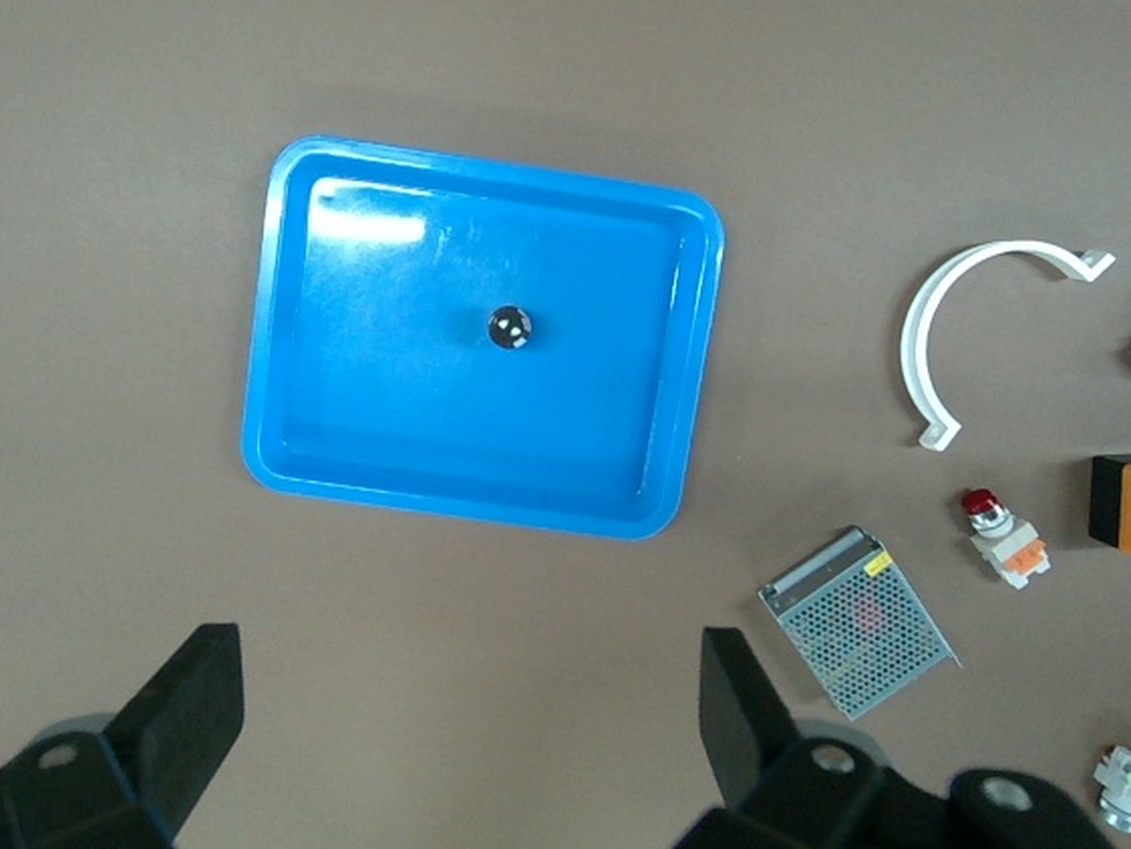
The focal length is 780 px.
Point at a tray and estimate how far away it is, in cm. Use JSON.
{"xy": [371, 387], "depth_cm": 60.4}
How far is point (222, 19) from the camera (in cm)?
56.7
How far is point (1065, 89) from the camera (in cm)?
59.6
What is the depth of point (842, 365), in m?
0.616
